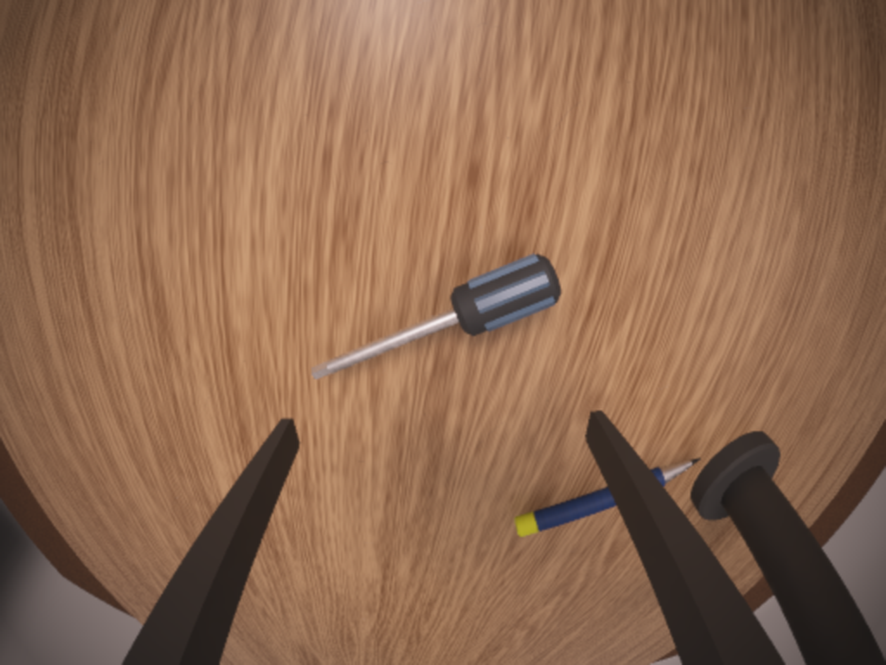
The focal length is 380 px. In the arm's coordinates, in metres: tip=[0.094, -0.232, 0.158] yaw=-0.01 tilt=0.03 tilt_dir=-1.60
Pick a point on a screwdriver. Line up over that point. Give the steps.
Screwdriver: pixel (471, 309)
Going straight down, the gripper lands at: (439, 320)
Error right in the picture ≈ 0.014 m
Error up in the picture ≈ 0.015 m
Picture right, in the arm's axes = (cos(yaw), sin(yaw)) = (cos(-0.01), sin(-0.01)) = (1.000, -0.010)
Picture up, in the arm's axes = (-sin(yaw), cos(yaw)) = (0.010, 1.000)
Move = error right × picture right + error up × picture up = 0.014 × (1.000, -0.010) + 0.015 × (0.010, 1.000) = (0.014, 0.015) m
Target = tip + move = (0.094, -0.232) + (0.014, 0.015) = (0.108, -0.217) m
Length of the move = √(0.014² + 0.015²) = 0.021 m
Lined up before moving (within 0.02 m)? 0.021 ≥ 0.02, so no
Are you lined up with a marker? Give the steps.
Marker: pixel (585, 504)
Going straight down, the gripper lands at: (439, 320)
Error right in the picture ≈ 0.098 m
Error up in the picture ≈ -0.135 m
Picture right, in the arm's axes = (cos(yaw), sin(yaw)) = (cos(-0.01), sin(-0.01)) = (1.000, -0.010)
Picture up, in the arm's axes = (-sin(yaw), cos(yaw)) = (0.010, 1.000)
Move = error right × picture right + error up × picture up = 0.098 × (1.000, -0.010) + (-0.135) × (0.010, 1.000) = (0.097, -0.136) m
Target = tip + move = (0.094, -0.232) + (0.097, -0.136) = (0.191, -0.368) m
Length of the move = √(0.097² + (-0.136)²) = 0.167 m
Lined up (within 0.02 m)? 0.167 ≥ 0.02, so no
